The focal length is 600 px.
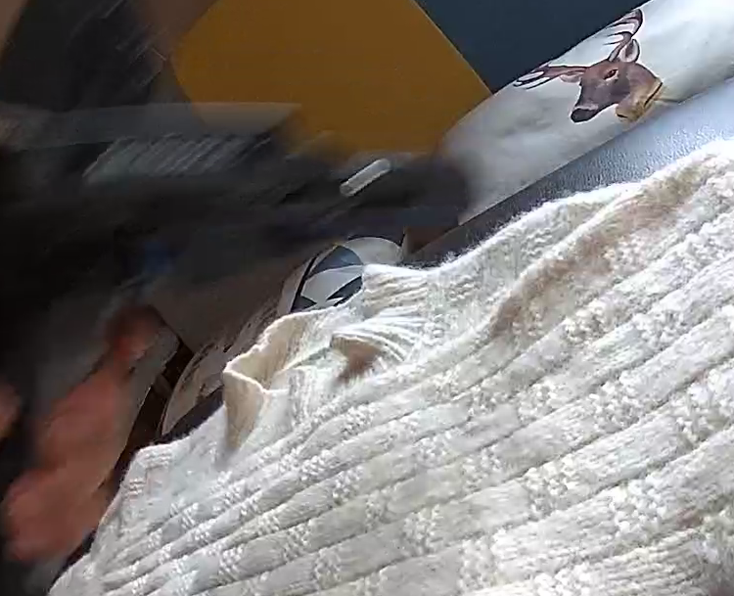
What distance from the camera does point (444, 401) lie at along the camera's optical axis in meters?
0.20

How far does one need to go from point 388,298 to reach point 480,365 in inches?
3.89

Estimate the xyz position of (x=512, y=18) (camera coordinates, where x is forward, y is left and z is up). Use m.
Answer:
(0.730, -0.179, 0.385)

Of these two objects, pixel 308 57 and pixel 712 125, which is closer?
pixel 712 125

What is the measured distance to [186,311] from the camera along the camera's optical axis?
108.6cm

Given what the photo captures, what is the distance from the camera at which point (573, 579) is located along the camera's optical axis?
11.3cm

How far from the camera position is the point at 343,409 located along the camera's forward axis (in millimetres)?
241

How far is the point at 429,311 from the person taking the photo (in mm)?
253

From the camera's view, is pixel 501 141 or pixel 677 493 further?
pixel 501 141

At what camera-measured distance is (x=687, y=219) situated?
0.16 meters

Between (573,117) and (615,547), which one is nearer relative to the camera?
(615,547)

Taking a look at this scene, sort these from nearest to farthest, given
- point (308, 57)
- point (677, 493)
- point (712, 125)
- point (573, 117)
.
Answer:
1. point (677, 493)
2. point (712, 125)
3. point (573, 117)
4. point (308, 57)

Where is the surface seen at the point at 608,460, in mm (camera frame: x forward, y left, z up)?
(130, -57, -37)

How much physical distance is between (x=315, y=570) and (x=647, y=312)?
0.13 m

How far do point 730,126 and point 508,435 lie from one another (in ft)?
0.61

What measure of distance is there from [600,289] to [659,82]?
0.46 metres

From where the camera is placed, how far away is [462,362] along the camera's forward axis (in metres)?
0.20

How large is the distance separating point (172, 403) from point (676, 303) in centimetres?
88.9

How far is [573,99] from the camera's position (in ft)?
1.94

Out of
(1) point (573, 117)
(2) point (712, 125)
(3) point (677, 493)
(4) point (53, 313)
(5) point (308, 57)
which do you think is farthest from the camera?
(5) point (308, 57)

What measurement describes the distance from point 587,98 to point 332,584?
0.56m

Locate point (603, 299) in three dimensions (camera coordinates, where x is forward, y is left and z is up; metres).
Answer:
(0.169, -0.069, 0.001)

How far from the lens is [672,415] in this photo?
0.12 metres
